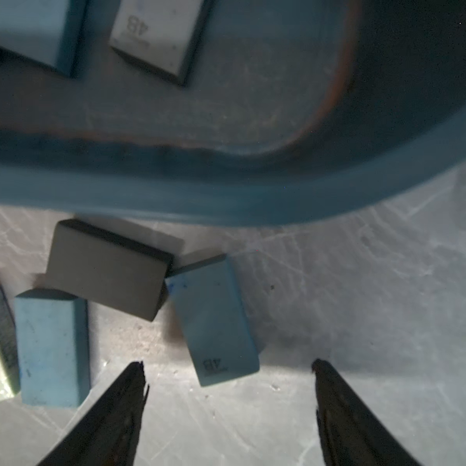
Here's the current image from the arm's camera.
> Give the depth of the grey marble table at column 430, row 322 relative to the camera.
Looks like 10.5 cm.
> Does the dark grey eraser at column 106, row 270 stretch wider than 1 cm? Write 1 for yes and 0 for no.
1
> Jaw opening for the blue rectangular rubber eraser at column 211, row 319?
The blue rectangular rubber eraser at column 211, row 319: about 2.5 cm.
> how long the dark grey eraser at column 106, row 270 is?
It comes to about 4.6 cm.
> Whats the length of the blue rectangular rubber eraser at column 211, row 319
I'd put the blue rectangular rubber eraser at column 211, row 319 at 4.5 cm.
